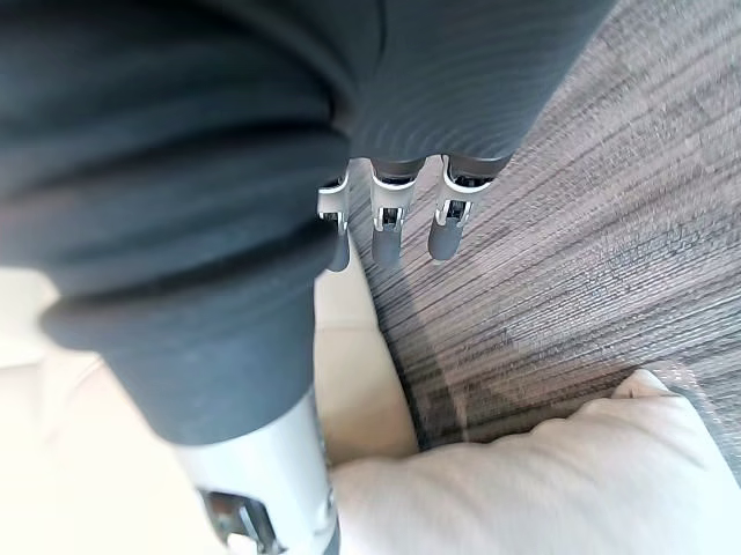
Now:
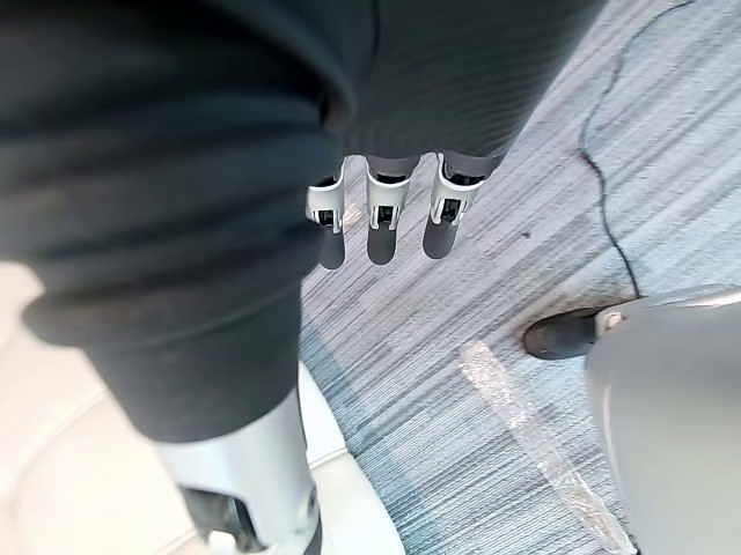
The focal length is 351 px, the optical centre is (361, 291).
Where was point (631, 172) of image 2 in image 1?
out of view
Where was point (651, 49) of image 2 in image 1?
out of view
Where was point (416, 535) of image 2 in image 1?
out of view
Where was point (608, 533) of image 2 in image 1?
out of view
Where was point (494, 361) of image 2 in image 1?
[707, 435]
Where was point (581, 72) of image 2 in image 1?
out of view
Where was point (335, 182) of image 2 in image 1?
on the gripper
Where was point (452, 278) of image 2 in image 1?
[654, 263]
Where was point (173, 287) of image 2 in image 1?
on the gripper
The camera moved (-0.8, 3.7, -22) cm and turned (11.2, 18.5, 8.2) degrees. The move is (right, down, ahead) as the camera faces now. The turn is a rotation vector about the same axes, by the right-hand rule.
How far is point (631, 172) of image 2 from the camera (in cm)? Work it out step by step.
In image 1: out of view, so can't triangulate
Estimated depth: about 50.3 cm
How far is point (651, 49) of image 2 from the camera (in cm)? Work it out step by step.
In image 1: out of view, so can't triangulate
Estimated depth: about 50.0 cm
